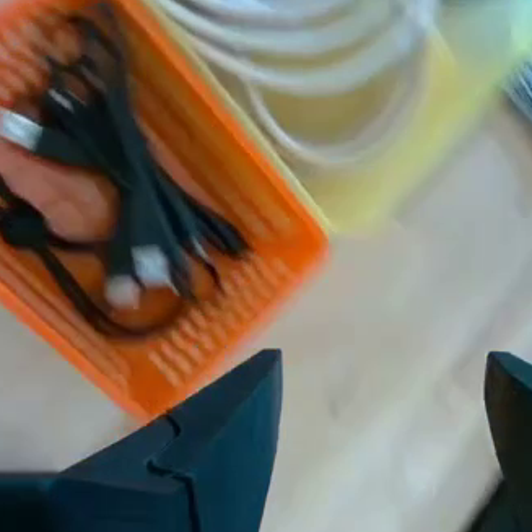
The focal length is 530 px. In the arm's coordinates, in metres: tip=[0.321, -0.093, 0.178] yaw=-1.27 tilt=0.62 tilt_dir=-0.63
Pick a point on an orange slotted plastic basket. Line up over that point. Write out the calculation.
Orange slotted plastic basket: at (140, 334)
Where the gripper would land: (195, 325)
Offset right in the image: about -0.020 m
Offset up in the image: about -0.004 m
Image right, in the arm's axes = (cos(yaw), sin(yaw)) = (cos(-1.27), sin(-1.27)) = (0.296, -0.955)
Image up, in the arm's axes = (-sin(yaw), cos(yaw)) = (0.955, 0.296)
Move = offset right * image right + offset up * image up = -0.020 * (0.296, -0.955) + (-0.004) * (0.955, 0.296) = (-0.010, 0.018) m
Goal = tip + move = (0.321, -0.093) + (-0.010, 0.018) = (0.311, -0.075) m
Length of the move = sqrt((-0.010)^2 + 0.018^2) = 0.021 m
Lined up already (within 0.02 m)? 0.021 >= 0.02, so no
